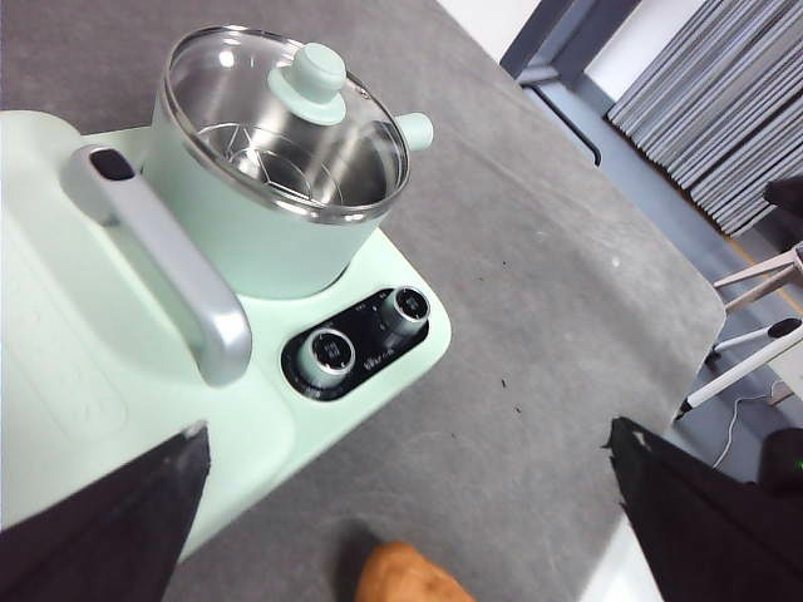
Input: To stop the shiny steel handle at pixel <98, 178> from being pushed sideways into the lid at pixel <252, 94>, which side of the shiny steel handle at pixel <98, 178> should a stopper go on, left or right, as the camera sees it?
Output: Right
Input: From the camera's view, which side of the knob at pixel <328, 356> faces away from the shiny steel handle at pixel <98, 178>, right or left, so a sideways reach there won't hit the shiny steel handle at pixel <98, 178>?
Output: Right
